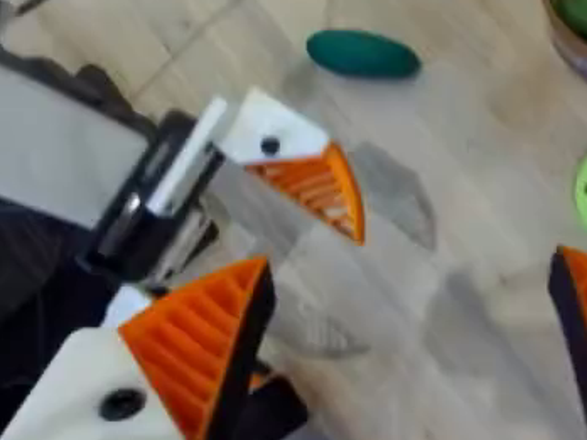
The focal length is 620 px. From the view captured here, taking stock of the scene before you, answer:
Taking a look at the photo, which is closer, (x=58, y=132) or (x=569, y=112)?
(x=58, y=132)

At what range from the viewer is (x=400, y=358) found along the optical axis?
48.5 cm

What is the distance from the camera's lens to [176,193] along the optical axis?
344 mm

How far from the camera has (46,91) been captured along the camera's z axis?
0.312m

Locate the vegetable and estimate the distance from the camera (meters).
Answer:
(363,54), 0.474 meters

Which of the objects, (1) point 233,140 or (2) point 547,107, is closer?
(1) point 233,140

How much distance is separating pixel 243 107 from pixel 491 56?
0.740 feet

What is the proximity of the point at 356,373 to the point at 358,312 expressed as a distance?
50 mm

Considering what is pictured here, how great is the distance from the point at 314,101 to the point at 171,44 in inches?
5.77

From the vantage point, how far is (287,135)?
0.337m

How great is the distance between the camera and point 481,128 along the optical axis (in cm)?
46.6

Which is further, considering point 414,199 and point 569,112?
point 414,199

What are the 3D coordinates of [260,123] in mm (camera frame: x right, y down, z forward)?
(-16, -51, 340)

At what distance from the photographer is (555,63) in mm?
445

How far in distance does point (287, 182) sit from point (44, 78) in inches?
5.04

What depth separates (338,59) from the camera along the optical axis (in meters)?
0.485

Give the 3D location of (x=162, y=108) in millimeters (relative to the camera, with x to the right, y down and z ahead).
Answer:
(-113, -98, 579)

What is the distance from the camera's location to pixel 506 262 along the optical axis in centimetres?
45.4
